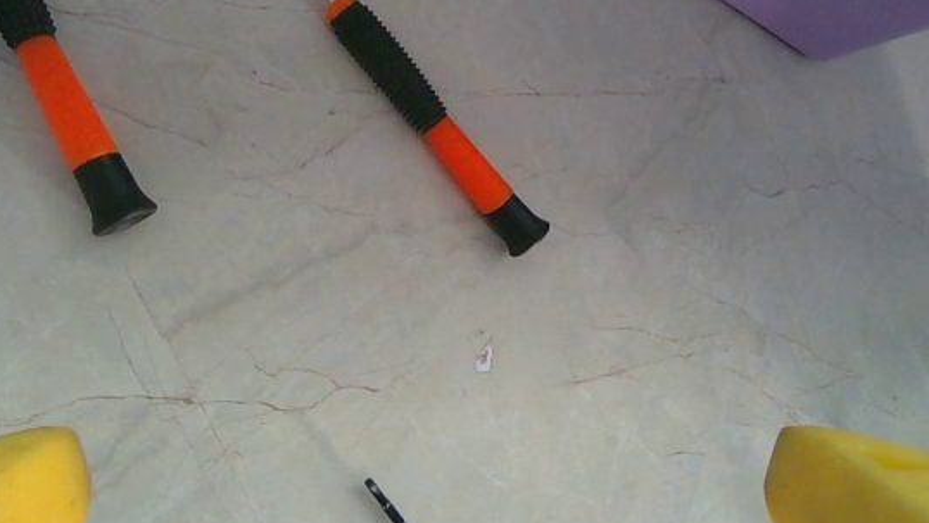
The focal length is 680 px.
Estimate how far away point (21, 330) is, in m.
0.158
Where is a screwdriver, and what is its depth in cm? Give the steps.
Location: (368, 42)
Edge pixels: (361, 66), (395, 39)
Size in the image = √((395 - 361)² + (66 - 39)²) = 43 px
True size ≈ 1.3 cm
Distance = focal length · true size / size in the image = 680 · 1.3 / 43 = 20.6 cm
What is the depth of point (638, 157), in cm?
25.2
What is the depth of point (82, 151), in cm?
15.9
